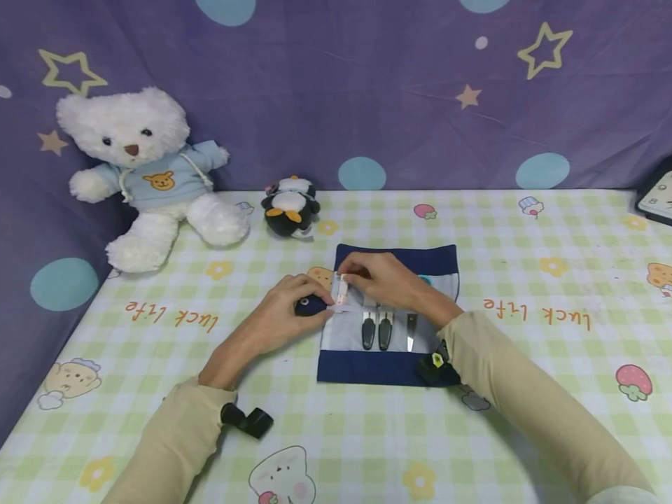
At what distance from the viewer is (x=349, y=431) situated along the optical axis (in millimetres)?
375

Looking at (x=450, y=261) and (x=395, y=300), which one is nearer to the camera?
(x=395, y=300)

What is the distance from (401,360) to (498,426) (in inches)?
5.19

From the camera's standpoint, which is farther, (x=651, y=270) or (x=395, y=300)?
(x=651, y=270)

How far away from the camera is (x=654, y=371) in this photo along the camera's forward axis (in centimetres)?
35.9

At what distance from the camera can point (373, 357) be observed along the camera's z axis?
407 millimetres

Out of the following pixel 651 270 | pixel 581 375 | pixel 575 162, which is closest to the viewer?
pixel 581 375

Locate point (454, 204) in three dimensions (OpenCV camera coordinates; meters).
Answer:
(0.206, -0.093, 0.564)

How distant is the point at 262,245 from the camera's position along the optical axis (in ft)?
1.842

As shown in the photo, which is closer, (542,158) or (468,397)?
(468,397)

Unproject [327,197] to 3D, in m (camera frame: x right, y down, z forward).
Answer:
(-0.013, -0.107, 0.600)

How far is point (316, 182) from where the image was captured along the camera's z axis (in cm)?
61.5

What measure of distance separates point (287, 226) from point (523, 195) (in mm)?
412

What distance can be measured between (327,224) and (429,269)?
19.4 centimetres

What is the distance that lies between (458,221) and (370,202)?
0.526ft

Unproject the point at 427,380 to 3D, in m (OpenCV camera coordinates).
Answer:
(0.107, 0.167, 0.377)

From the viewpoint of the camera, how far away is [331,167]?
582 millimetres

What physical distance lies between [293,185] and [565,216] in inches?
17.99

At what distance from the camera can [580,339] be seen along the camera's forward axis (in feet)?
1.301

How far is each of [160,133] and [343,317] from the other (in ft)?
1.247

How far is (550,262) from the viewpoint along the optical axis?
466 millimetres

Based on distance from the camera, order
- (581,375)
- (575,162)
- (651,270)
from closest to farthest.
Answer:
1. (581,375)
2. (651,270)
3. (575,162)

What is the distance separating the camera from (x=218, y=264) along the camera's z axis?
547mm
